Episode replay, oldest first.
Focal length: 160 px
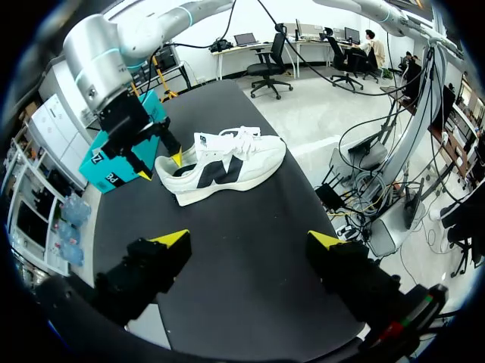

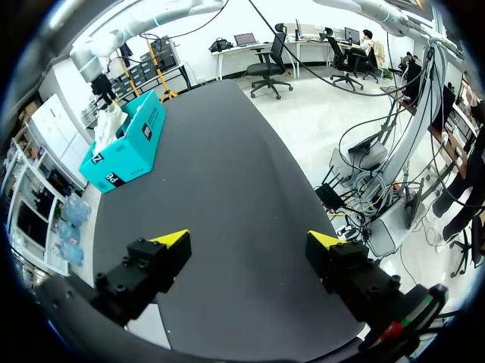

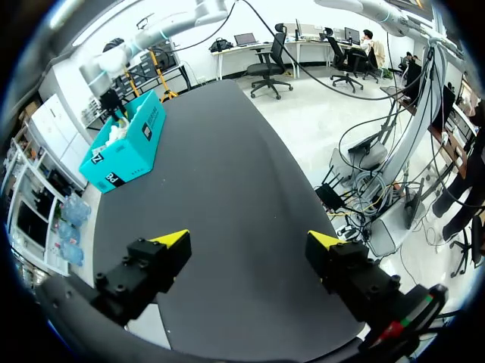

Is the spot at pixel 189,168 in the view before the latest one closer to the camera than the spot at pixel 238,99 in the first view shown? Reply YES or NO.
YES.

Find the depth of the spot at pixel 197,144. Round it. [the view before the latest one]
About 48cm.

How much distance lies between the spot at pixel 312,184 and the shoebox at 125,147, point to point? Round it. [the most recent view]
About 108cm.

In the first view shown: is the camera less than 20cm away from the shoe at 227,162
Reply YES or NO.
NO.

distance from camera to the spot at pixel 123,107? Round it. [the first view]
About 18cm.

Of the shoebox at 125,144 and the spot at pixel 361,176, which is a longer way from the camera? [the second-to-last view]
The spot at pixel 361,176.

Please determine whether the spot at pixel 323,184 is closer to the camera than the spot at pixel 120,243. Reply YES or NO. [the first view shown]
NO.

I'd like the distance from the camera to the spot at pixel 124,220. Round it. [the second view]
About 36cm.

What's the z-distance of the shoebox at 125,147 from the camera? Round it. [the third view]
About 35cm.

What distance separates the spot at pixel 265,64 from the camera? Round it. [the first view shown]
About 193cm.

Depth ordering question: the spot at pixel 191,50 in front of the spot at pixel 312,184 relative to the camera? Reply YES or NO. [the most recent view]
NO.

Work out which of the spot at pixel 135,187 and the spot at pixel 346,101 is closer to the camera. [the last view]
The spot at pixel 135,187.

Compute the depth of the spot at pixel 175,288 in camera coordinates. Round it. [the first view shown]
About 24cm.

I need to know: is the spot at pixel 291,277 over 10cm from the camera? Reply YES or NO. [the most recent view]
YES.

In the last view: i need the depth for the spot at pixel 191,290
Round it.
About 24cm.

